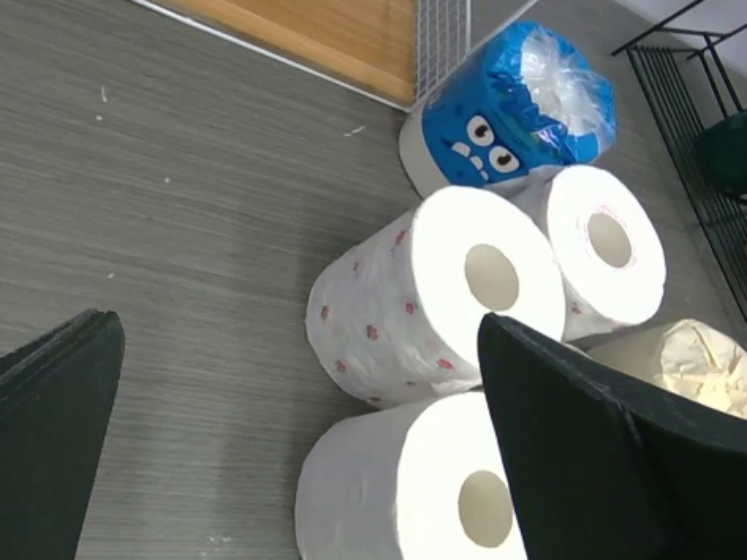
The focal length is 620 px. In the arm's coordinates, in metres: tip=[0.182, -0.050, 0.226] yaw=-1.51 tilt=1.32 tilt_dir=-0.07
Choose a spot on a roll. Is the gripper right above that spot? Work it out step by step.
Roll: at (398, 309)
Where the gripper would land: (114, 433)
Offset right in the image ≈ 0.115 m
Offset up in the image ≈ 0.057 m
Image right, in the arm's axes = (cos(yaw), sin(yaw)) = (cos(-1.51), sin(-1.51)) = (0.061, -0.998)
Image up, in the arm's axes = (-sin(yaw), cos(yaw)) = (0.998, 0.061)
Move = offset right · image right + offset up · image up = 0.115 · (0.061, -0.998) + 0.057 · (0.998, 0.061) = (0.064, -0.111) m
New position = tip + move = (0.182, -0.050) + (0.064, -0.111) = (0.246, -0.161) m
Distance to move = √(0.064² + (-0.111)²) = 0.128 m
Lined up (within 0.02 m)? 0.128 ≥ 0.02, so no
